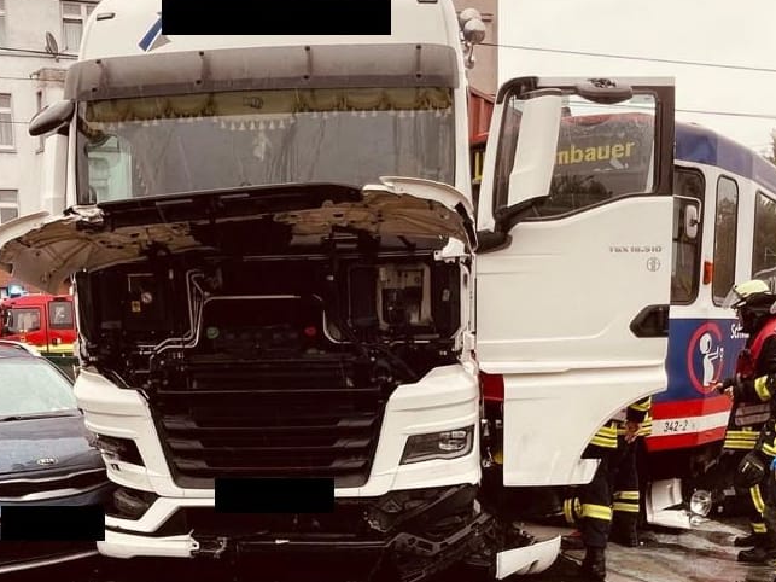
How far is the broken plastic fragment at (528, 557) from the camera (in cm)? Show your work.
Edge pixels: (495, 569), (561, 550)
Real size ≈ 41.7 cm
Size in pixels = √((561 − 495)² + (569 − 550)²) = 69 px
Focal length ≈ 760 px
Depth = focal length × real size ÷ size in pixels = 760 × 41.7 ÷ 69 = 459.3 cm
